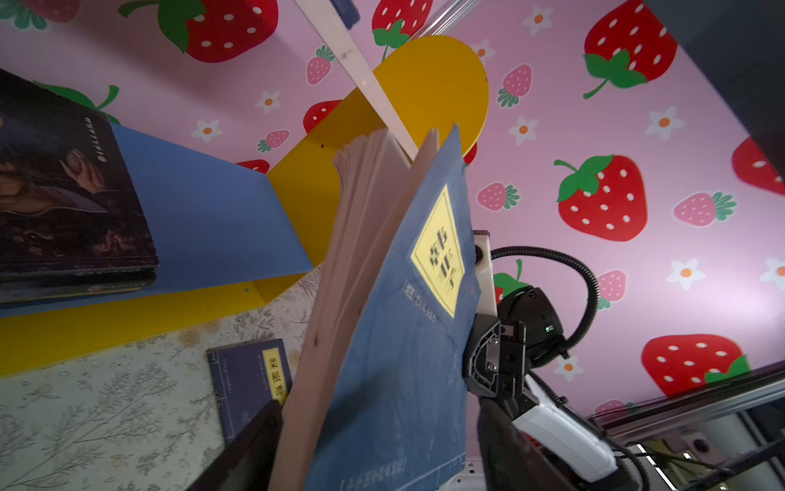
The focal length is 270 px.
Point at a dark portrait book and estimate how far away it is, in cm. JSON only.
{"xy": [72, 217], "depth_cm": 19.6}
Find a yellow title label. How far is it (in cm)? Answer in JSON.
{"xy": [437, 258], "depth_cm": 13.0}
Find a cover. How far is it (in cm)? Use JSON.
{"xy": [393, 432], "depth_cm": 10.5}
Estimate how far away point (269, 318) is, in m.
0.55
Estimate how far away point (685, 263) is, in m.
0.58
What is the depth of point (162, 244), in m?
0.29
